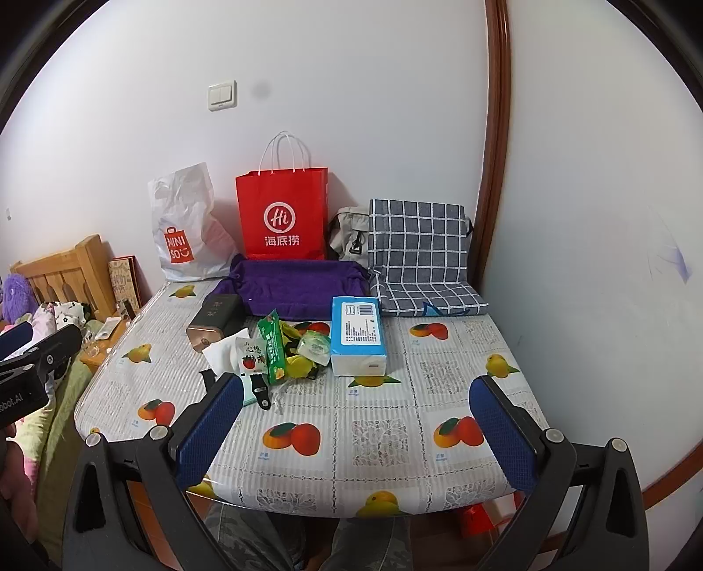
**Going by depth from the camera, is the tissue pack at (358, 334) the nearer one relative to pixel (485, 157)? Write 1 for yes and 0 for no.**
1

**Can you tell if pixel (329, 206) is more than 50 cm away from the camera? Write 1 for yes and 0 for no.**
1

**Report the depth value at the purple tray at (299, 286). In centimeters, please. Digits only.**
67.5

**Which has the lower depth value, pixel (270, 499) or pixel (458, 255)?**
pixel (270, 499)

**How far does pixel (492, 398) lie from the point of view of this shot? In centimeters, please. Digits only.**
8.7

